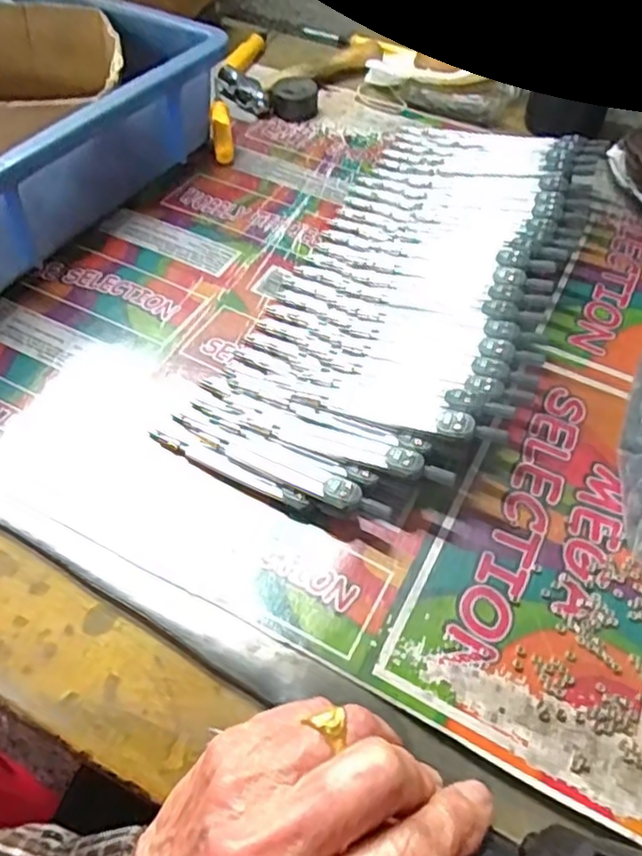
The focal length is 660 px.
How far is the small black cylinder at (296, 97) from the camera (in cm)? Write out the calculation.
Edges: (269, 100), (318, 100)
Real size across the line of sight ~ 4.1 cm
Size in pixels = 318 - 269 = 49 px
Distance = focal length * real size / size in pixels = 660 * 4.1 / 49 = 55.2 cm
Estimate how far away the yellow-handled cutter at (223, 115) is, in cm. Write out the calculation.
Edges: (255, 32), (219, 164)
Real size across the line of sight ~ 11.7 cm
Size in pixels = sqrt((255 - 219)**2 + (164 - 32)**2) = 137 px
Distance = focal length * real size / size in pixels = 660 * 11.7 / 137 = 56.4 cm
